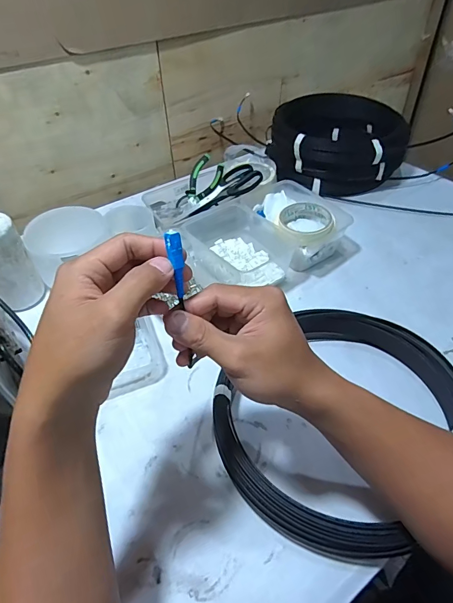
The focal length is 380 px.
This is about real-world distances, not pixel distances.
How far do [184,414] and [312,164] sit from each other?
0.548 metres

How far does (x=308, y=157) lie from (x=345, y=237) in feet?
0.614

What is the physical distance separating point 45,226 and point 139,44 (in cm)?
45.8

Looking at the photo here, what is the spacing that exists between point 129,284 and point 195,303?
6.3cm

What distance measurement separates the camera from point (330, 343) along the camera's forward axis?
529 mm

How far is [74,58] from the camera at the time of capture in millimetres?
714

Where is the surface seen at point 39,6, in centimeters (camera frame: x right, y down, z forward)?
(-31.7, -50.0, 63.7)

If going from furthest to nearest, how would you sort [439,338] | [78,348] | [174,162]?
1. [174,162]
2. [439,338]
3. [78,348]

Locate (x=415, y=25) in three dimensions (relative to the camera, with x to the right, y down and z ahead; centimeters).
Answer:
(60.8, -89.0, 121.4)

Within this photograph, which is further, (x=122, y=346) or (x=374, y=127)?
(x=374, y=127)

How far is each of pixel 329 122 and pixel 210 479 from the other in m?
0.862

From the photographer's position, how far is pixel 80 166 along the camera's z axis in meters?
0.850

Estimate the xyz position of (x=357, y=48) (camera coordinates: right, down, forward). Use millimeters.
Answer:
(380, -738, 1096)

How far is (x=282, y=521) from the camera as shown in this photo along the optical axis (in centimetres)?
36.2

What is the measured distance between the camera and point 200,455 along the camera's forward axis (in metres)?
0.424

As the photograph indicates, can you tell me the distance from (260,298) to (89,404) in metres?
0.140

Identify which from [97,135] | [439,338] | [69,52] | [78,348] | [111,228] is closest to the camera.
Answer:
[78,348]

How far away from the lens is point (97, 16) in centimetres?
68.4

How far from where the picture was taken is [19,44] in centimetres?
65.6

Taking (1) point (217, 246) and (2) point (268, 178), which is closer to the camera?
(1) point (217, 246)

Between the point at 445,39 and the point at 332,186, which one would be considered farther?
the point at 445,39

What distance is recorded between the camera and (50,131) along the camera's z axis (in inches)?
30.44

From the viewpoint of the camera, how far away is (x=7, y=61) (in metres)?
0.662
